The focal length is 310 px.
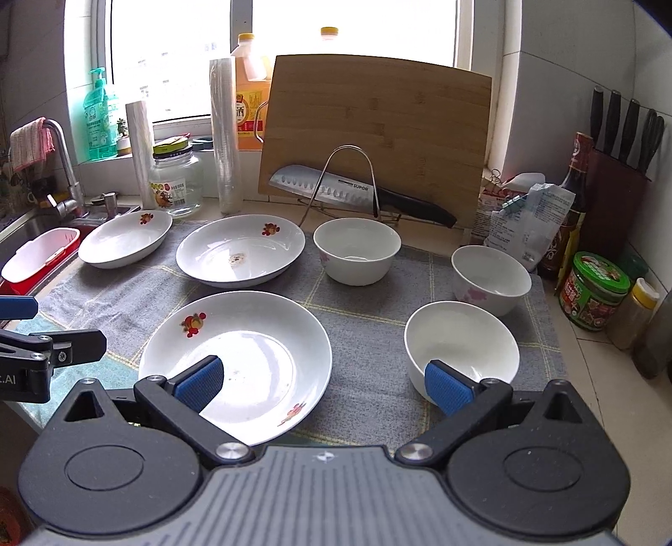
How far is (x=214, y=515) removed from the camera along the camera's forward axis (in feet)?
0.123

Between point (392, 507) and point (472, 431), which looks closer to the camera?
point (392, 507)

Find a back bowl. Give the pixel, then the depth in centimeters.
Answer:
[357, 251], 43.6 centimeters

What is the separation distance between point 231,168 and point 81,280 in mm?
333

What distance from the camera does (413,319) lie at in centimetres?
28.0

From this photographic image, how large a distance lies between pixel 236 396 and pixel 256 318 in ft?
0.309

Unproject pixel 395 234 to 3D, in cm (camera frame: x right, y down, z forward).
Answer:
(9.1, -7.3, 40.0)

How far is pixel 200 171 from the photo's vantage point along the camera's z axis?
55.7 centimetres

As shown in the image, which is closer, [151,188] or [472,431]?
[472,431]

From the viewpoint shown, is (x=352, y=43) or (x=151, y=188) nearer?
(x=352, y=43)

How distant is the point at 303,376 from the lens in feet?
0.908

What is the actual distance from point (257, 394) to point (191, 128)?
0.709m

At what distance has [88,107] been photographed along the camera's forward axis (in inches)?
23.09

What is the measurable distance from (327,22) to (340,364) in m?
0.657

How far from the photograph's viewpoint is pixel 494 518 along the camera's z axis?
0.111 ft

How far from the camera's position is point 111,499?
3.5 centimetres

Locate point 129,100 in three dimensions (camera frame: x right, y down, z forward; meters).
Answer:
(-0.598, -0.578, 0.680)

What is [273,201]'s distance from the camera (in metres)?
0.617
